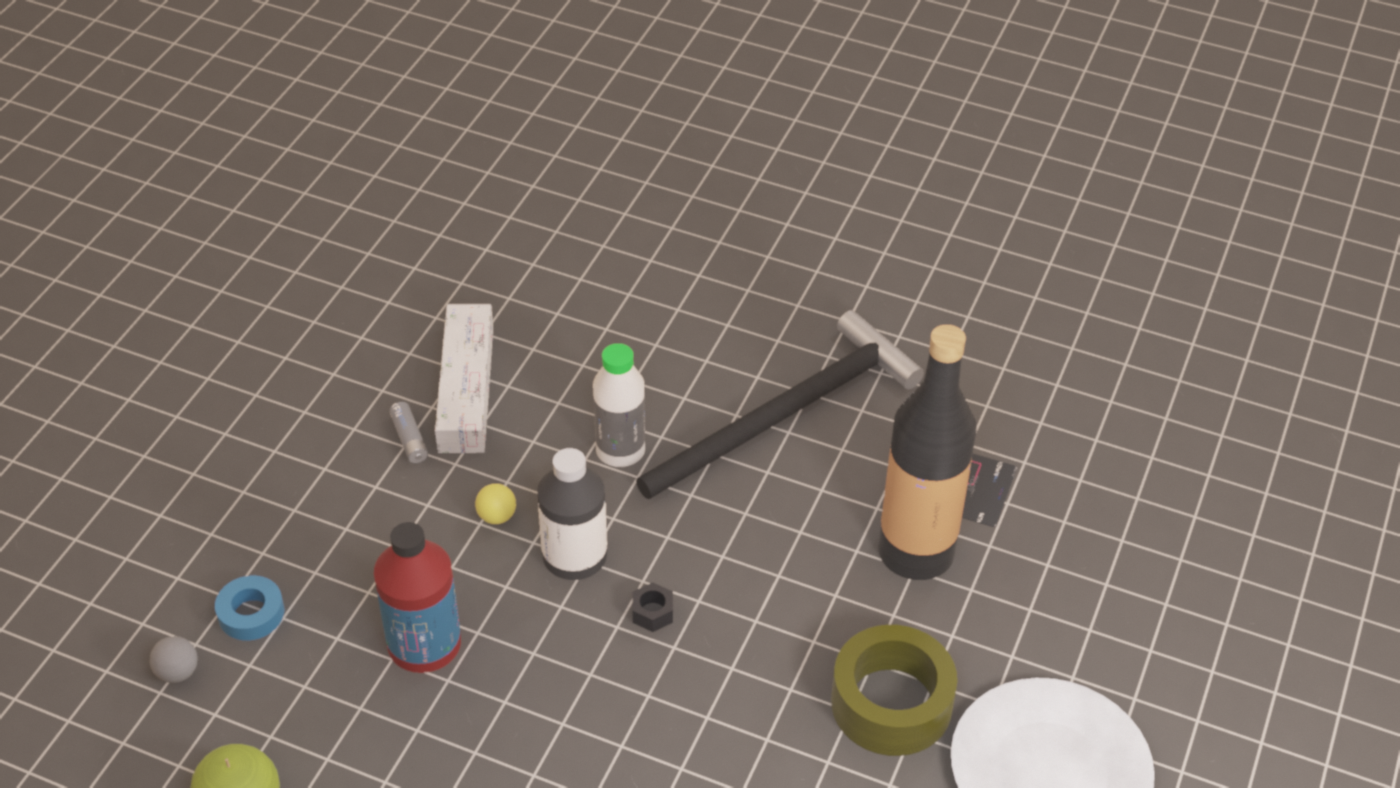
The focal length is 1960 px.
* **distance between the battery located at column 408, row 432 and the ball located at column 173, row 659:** 0.3 m.
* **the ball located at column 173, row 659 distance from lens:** 1.8 m.
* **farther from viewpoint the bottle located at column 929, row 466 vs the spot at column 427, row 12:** The spot at column 427, row 12.
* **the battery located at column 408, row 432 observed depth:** 2.0 m.
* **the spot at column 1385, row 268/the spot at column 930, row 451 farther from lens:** The spot at column 1385, row 268.
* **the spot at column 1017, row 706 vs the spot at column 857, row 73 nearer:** The spot at column 1017, row 706.
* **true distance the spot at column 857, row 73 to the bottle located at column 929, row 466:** 0.8 m.
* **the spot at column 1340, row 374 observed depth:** 2.1 m.
